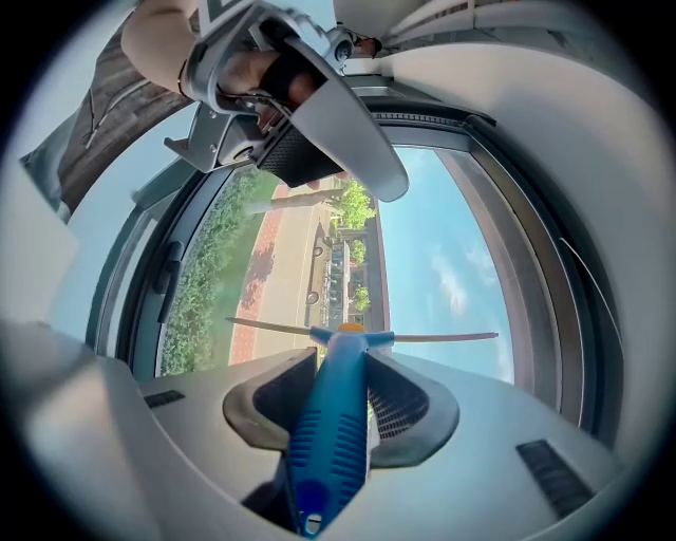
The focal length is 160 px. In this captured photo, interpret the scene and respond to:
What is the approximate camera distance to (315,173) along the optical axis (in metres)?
0.119

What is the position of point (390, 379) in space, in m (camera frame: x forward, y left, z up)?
(0.071, -0.026, -0.056)

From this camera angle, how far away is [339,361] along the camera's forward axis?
0.309ft

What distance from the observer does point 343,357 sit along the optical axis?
97mm

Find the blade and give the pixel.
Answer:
(445, 338)

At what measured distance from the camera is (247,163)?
0.413 m

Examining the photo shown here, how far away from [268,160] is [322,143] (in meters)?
0.073

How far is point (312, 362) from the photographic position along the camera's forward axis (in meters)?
0.095

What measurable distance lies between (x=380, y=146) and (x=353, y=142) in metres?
0.015

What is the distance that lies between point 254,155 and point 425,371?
194mm

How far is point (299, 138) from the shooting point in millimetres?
99

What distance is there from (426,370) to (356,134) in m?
0.121

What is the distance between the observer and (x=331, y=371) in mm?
86

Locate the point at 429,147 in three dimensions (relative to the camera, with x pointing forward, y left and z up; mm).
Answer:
(356, -258, 359)

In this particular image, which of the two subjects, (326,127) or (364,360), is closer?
(326,127)

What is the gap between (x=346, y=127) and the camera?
0.206 ft
